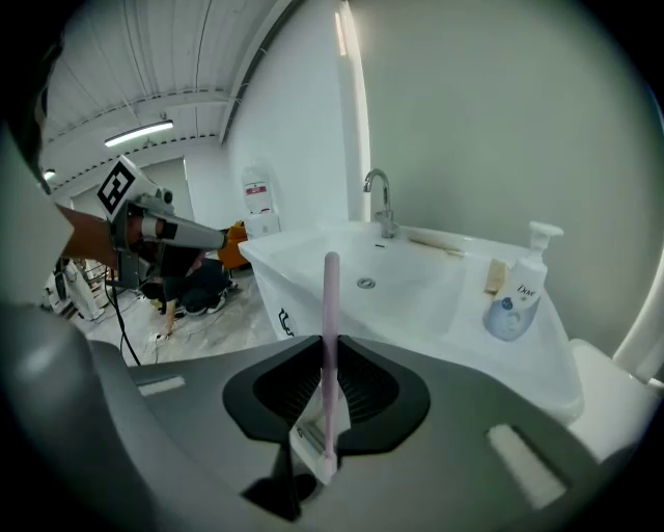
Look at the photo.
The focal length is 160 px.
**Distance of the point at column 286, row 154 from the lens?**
41.5 in.

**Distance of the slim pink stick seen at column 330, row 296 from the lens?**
4.5 in.

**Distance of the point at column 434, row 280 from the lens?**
17.5 in.

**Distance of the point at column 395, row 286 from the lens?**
20.4 in.

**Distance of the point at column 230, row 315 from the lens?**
50.8 in.

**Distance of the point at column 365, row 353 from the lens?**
3.1 in.

